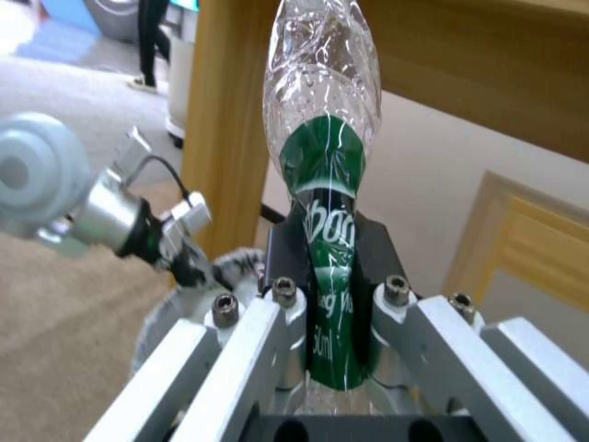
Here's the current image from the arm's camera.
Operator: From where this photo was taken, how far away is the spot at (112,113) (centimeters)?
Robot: 222.5 centimeters
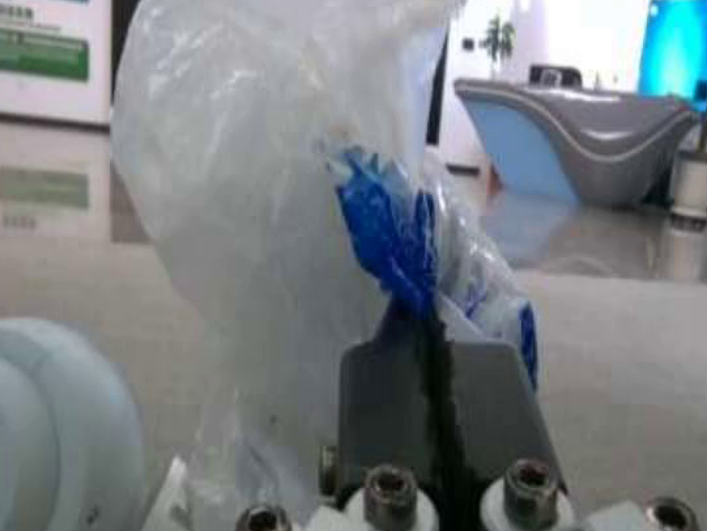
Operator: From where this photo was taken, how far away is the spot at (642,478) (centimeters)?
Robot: 137.2 centimeters
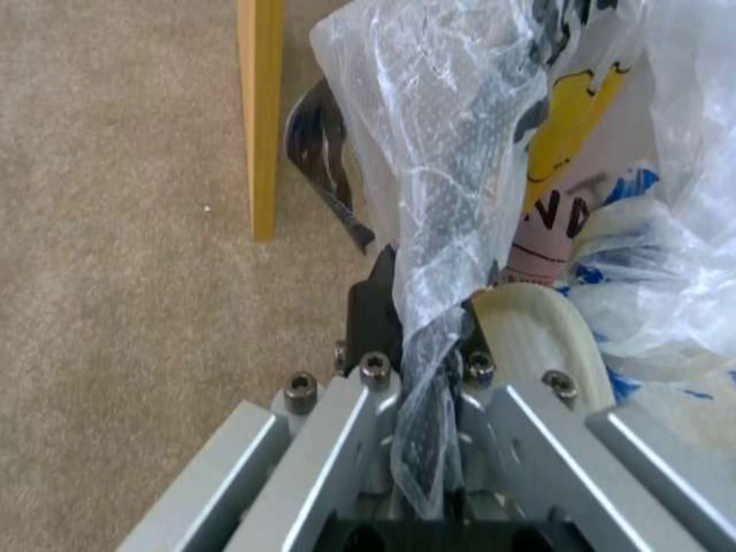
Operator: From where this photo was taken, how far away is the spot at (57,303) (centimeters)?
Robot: 38.4 centimeters
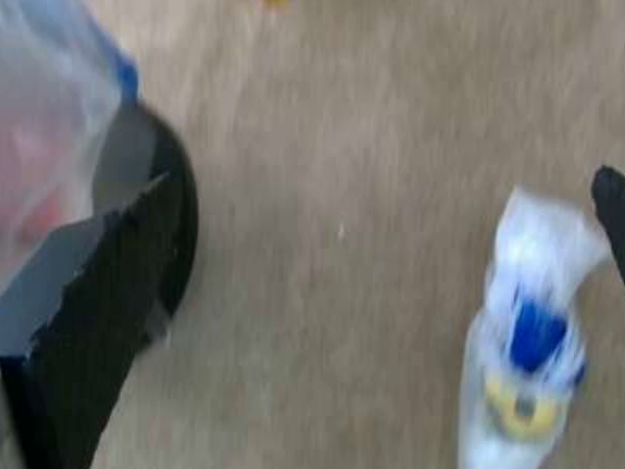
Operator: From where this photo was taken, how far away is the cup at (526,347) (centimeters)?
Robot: 33.3 centimeters
